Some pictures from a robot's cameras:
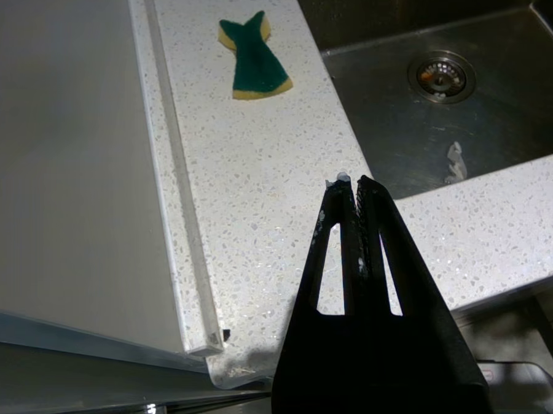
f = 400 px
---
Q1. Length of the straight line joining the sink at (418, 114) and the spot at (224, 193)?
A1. 418 mm.

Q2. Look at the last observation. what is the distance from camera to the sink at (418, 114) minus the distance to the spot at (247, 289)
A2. 314 mm.

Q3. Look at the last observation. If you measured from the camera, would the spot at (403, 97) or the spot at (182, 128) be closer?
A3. The spot at (182, 128).

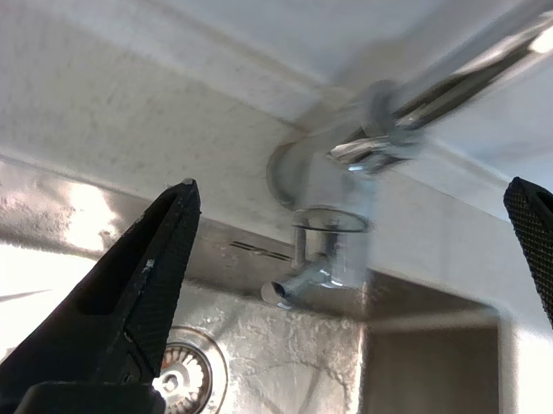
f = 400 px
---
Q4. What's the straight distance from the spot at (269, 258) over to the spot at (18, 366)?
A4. 272 mm.

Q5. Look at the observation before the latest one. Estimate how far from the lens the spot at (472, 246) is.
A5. 320 mm.

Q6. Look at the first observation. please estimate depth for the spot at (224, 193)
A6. 355 mm.

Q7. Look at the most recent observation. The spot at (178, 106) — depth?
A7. 281 mm.

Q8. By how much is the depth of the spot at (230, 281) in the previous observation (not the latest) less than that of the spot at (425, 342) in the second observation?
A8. 113 mm.

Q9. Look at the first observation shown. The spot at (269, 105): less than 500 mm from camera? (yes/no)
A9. Yes.

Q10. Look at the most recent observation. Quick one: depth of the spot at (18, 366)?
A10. 67 mm.

